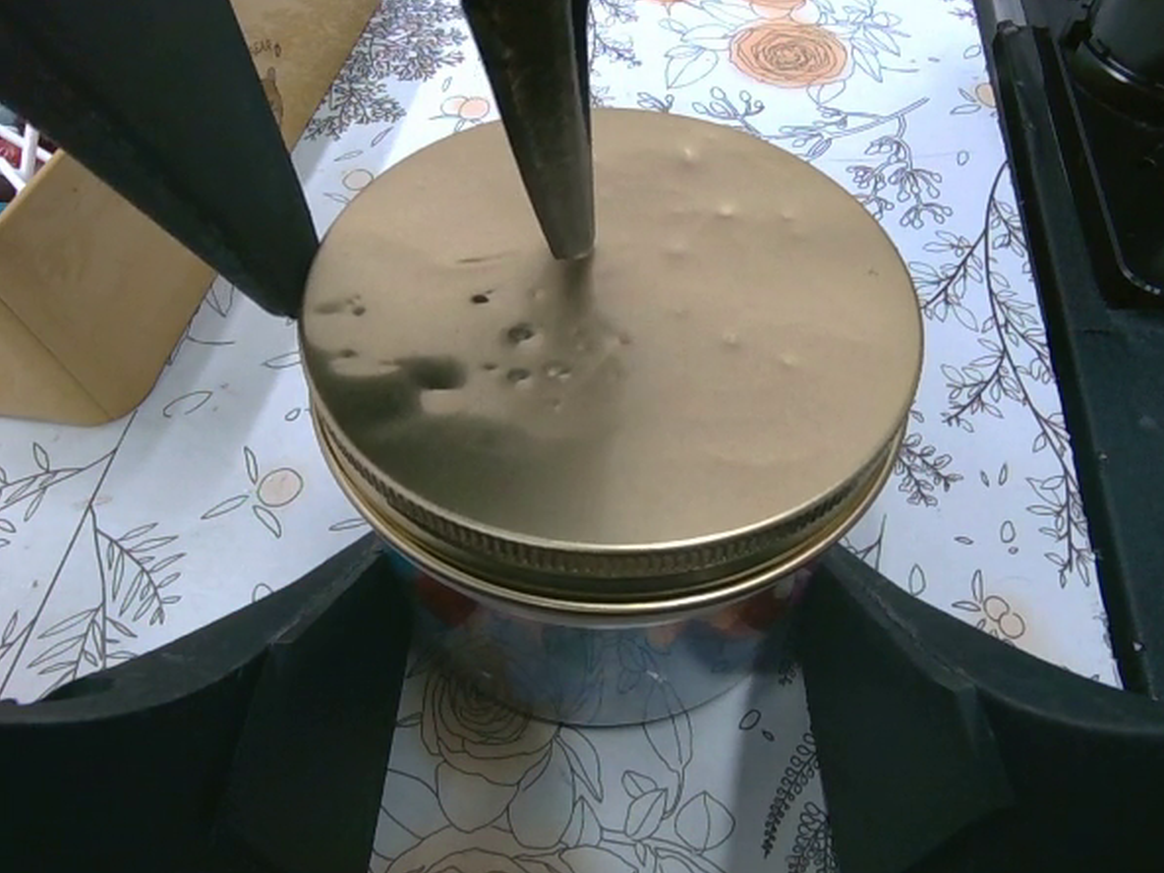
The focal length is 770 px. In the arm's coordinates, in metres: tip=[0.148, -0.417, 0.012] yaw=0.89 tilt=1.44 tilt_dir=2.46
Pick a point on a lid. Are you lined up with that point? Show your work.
Lid: pixel (641, 417)
Going straight down, the gripper lands at: (604, 546)
Gap right in the image: about 0.003 m
Gap up in the image: about -0.013 m (as if seen from straight overhead; perspective puts the point's pixel above the landing spot)
Image right, in the arm's axes = (cos(yaw), sin(yaw)) = (cos(0.89), sin(0.89)) = (0.629, 0.777)
Image up, in the arm's axes = (-sin(yaw), cos(yaw)) = (-0.777, 0.629)
Move = gap right * image right + gap up * image up = 0.003 * (0.629, 0.777) + (-0.013) * (-0.777, 0.629) = (0.012, -0.006) m
New position = tip + move = (0.148, -0.417) + (0.012, -0.006) = (0.160, -0.423) m
Length of the move = sqrt(0.012^2 + (-0.006)^2) = 0.013 m
Lined up (within 0.02 m)? 0.013 < 0.02, so yes
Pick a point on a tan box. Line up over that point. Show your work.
Tan box: pixel (101, 290)
Going straight down, the gripper lands at: (604, 546)
Gap right in the image: about -0.104 m
Gap up in the image: about 0.047 m
Image right, in the arm's axes = (cos(yaw), sin(yaw)) = (cos(0.89), sin(0.89)) = (0.629, 0.777)
Image up, in the arm's axes = (-sin(yaw), cos(yaw)) = (-0.777, 0.629)
Move = gap right * image right + gap up * image up = -0.104 * (0.629, 0.777) + 0.047 * (-0.777, 0.629) = (-0.102, -0.051) m
New position = tip + move = (0.148, -0.417) + (-0.102, -0.051) = (0.046, -0.468) m
Length of the move = sqrt((-0.102)^2 + (-0.051)^2) = 0.114 m
Lined up before moving (within 0.02 m)? 0.114 >= 0.02, so no
